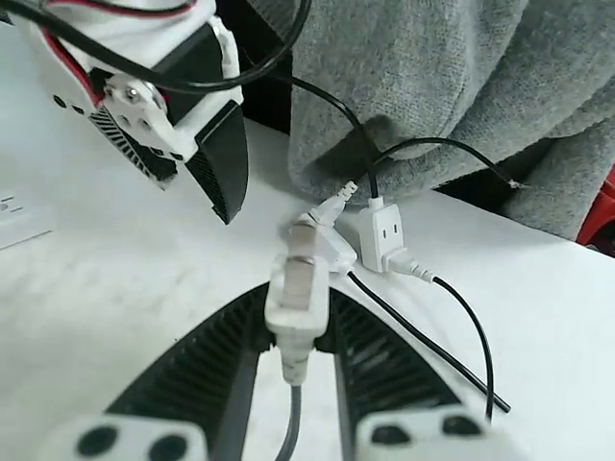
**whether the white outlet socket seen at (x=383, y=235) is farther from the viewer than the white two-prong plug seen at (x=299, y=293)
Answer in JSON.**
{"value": true}

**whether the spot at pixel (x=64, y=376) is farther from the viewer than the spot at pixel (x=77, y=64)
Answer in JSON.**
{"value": true}

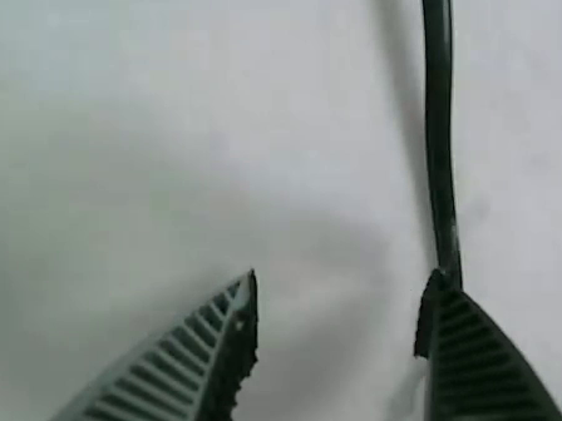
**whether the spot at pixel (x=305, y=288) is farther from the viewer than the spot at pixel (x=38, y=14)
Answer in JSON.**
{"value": true}

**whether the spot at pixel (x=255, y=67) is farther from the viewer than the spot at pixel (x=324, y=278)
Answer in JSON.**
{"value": false}

